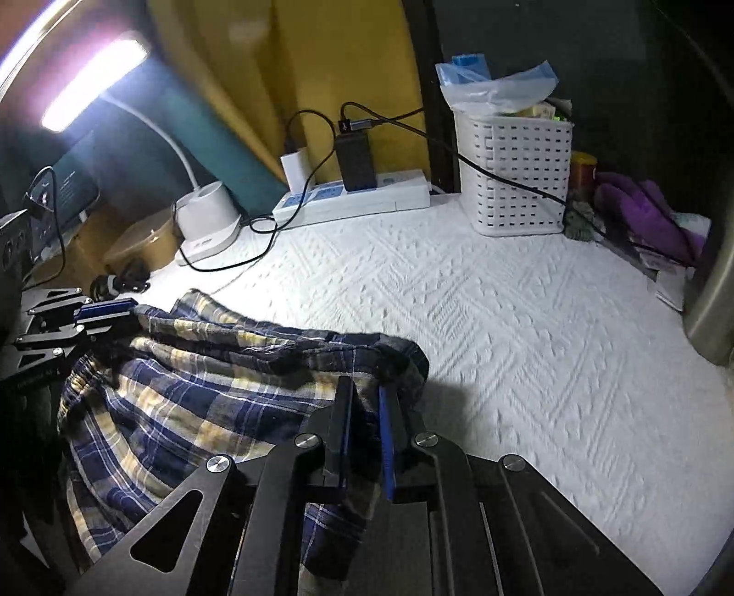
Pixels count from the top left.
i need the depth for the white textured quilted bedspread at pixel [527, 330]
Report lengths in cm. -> 16.5cm
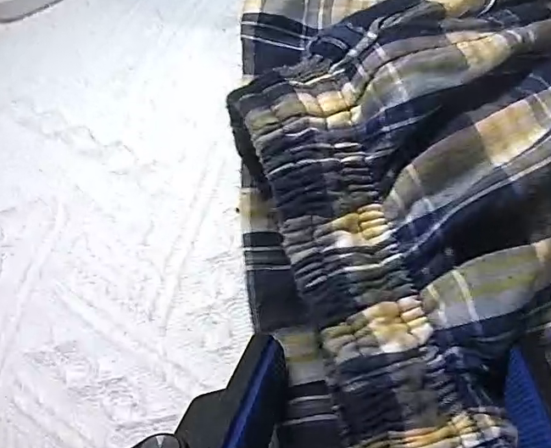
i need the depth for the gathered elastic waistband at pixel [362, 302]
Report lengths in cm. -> 11.1cm
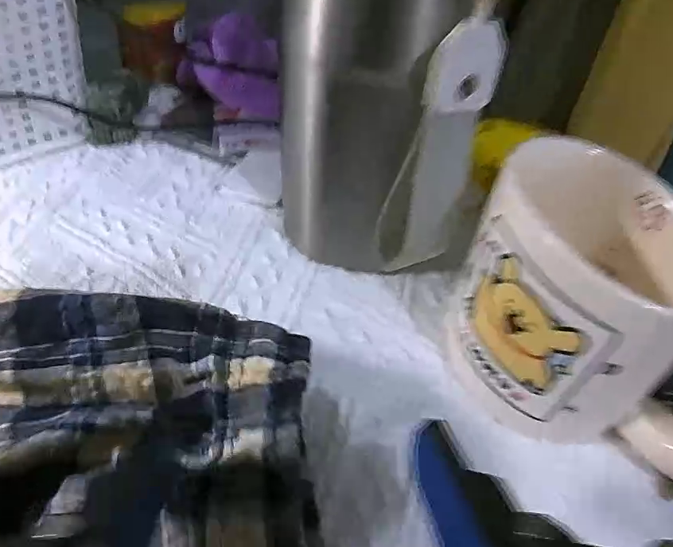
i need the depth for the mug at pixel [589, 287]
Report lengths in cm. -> 12.8cm
